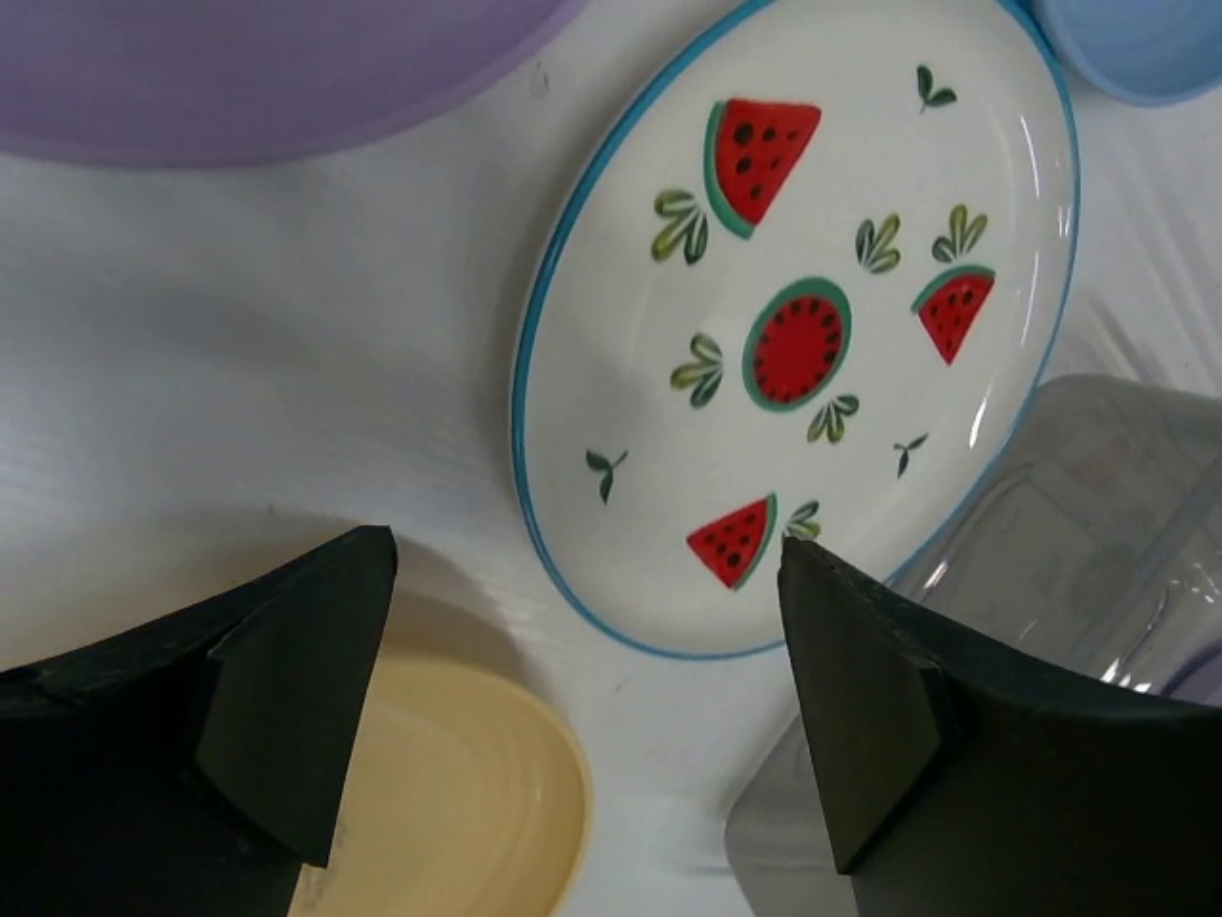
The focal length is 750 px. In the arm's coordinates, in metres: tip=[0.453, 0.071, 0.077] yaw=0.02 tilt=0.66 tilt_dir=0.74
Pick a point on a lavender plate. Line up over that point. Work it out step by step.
Lavender plate: pixel (107, 81)
Where the gripper would land: (476, 442)
Offset right in the picture: about -0.061 m
Offset up in the picture: about 0.083 m
Picture right, in the arm's axes = (cos(yaw), sin(yaw)) = (cos(0.02), sin(0.02)) = (1.000, 0.020)
Picture up, in the arm's axes = (-sin(yaw), cos(yaw)) = (-0.020, 1.000)
Move = offset right * picture right + offset up * picture up = -0.061 * (1.000, 0.020) + 0.083 * (-0.020, 1.000) = (-0.063, 0.082) m
Goal = tip + move = (0.453, 0.071) + (-0.063, 0.082) = (0.390, 0.153) m
Length of the move = sqrt((-0.063)^2 + 0.082^2) = 0.103 m
Already lined up (within 0.02 m)? 0.103 >= 0.02, so no
